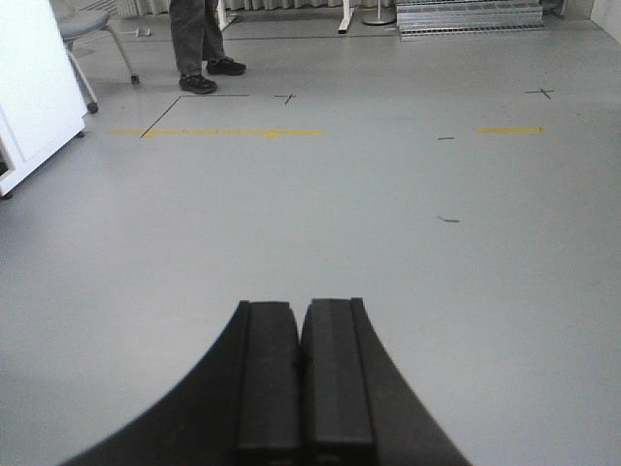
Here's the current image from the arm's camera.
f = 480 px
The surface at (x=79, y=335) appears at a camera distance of 1.32 m.
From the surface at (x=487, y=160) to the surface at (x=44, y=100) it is 1.92 m.
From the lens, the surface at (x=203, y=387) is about 0.10 m away.
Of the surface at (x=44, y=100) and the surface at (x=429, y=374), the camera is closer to the surface at (x=429, y=374).
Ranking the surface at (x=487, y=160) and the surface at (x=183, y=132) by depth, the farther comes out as the surface at (x=183, y=132).
